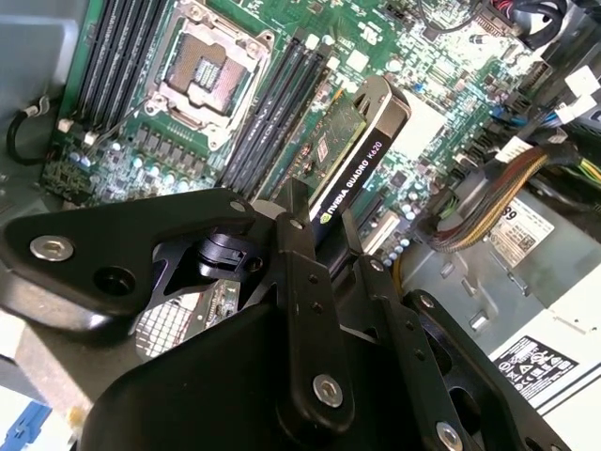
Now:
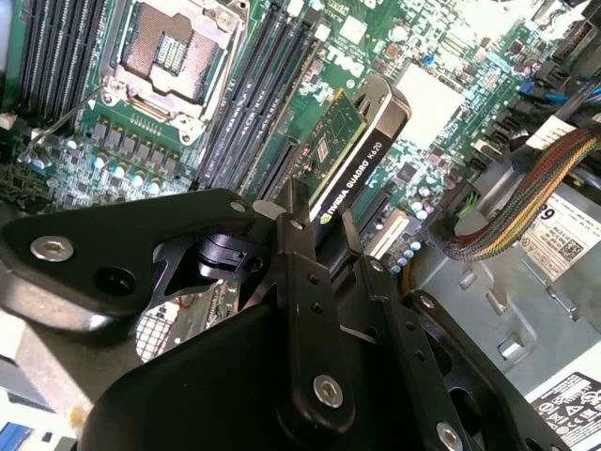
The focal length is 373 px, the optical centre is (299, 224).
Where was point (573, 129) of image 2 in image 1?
[530, 147]
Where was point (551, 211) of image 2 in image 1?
[514, 213]
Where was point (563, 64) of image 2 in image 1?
[527, 94]
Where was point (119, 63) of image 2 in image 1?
[163, 80]
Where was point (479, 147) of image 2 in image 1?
[459, 160]
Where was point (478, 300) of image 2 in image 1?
[455, 286]
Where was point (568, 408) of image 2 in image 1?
[521, 367]
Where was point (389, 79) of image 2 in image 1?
hidden
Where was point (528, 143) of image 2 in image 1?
[496, 157]
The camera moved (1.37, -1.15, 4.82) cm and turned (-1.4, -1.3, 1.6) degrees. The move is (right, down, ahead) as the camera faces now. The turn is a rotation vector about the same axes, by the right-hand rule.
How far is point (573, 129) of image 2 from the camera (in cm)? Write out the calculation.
Same point in image 1: (530, 147)
Lens distortion: small
Corrected for the turn = (530, 147) rotated by (1.4, 1.3, -1.6) degrees = (541, 130)
Disparity in x = 541 - 573 = -32 px
Pixels from centre = 541 - 299 = 242 px
Depth = (focal length * move right - pixels from centre * move ahead) / disparity = (373 * 1.37 - 242 * 4.82) / (-32) = (511.01 - 1166.44) / (-32) = -655.43 / (-32) = 20.5 cm
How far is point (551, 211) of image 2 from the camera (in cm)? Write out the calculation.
Same point in image 1: (514, 213)
Lens distortion: small
Corrected for the turn = (514, 213) rotated by (1.4, 1.3, -1.6) degrees = (525, 197)
Disparity in x = 525 - 551 = -26 px
Pixels from centre = 525 - 299 = 226 px
Depth = (focal length * move right - pixels from centre * move ahead) / disparity = (373 * 1.37 - 226 * 4.82) / (-26) = (511.01 - 1089.32) / (-26) = -578.31 / (-26) = 22.2 cm
